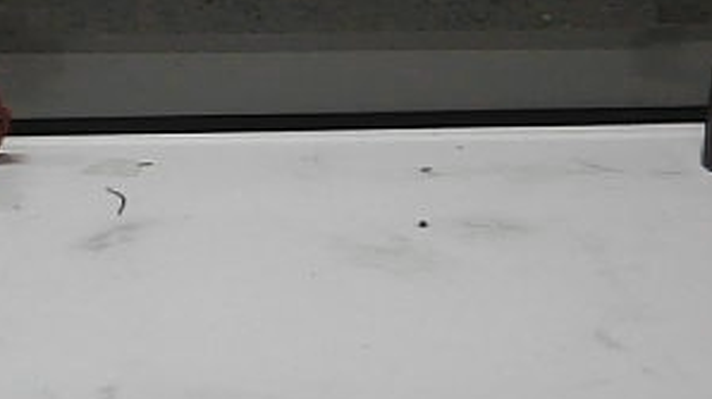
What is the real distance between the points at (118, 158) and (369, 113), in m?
0.145
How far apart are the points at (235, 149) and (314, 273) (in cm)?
15.2
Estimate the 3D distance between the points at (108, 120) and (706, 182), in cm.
32.6
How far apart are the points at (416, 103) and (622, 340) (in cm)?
25.3
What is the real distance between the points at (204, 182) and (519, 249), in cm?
17.2
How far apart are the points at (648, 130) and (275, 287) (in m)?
0.261
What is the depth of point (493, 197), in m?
0.575
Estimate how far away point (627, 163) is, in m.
0.609
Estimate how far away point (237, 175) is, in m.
0.607
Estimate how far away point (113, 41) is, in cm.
64.5
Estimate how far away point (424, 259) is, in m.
0.517
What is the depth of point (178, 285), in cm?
50.1
